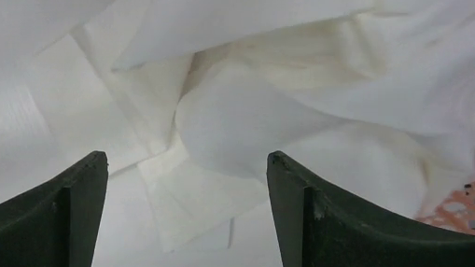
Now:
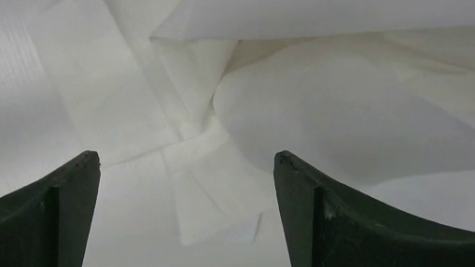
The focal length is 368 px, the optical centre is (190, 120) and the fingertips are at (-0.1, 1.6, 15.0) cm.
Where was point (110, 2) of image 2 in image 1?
[84, 46]
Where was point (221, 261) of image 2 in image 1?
out of view
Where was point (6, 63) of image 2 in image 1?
[8, 105]
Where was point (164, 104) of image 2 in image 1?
[134, 125]
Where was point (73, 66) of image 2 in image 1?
[59, 101]
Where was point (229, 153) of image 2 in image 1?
[192, 164]
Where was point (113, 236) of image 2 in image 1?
[103, 248]
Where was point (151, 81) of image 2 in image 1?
[122, 107]
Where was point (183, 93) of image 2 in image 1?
[148, 115]
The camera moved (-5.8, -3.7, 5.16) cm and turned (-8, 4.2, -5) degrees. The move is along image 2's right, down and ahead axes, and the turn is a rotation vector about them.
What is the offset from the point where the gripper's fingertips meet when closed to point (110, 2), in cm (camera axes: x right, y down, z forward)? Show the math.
Same point in image 1: (84, 46)
Lens distortion: small
Corrected for the turn = (84, 46) rotated by (8, -4.2, 5) degrees = (59, -23)
Shift in x = 59 - 110 = -51 px
Pixels from centre = 59 - 190 = -131 px
Depth = (focal length * move right - pixels from centre * move ahead) / shift = (368 * (-5.8) - (-131) * 5.16) / (-51) = (-2134.4 - (-675.96)) / (-51) = -1458.44 / (-51) = 28.6 cm
Right of the camera = (x - centre x) * depth / focal length = (110 - 190) * 28.6 / 368 = -6.2 cm
Down from the camera = (y - centre y) * depth / focal length = (2 - 120) * 28.6 / 368 = -9.2 cm
Offset = (right, down, depth) - fingertips = (-6.2, -9.2, 28.6) - (-0.1, 1.6, 15.0) = (-6.1, -10.8, 13.6) cm
Between the fingers? no
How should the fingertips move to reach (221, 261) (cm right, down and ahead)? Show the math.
Same point in image 1: out of view, so can't triangulate
Estimated depth ~ 35.5 cm
Right of the camera = (x - centre x) * depth / focal length = (221 - 190) * 35.5 / 368 = 3.0 cm
Down from the camera = (y - centre y) * depth / focal length = (261 - 120) * 35.5 / 368 = 13.6 cm
Offset = (right, down, depth) - fingertips = (3.0, 13.6, 35.5) - (-0.1, 1.6, 15.0) = (3.1, 12.0, 20.5) cm
Between the fingers? no
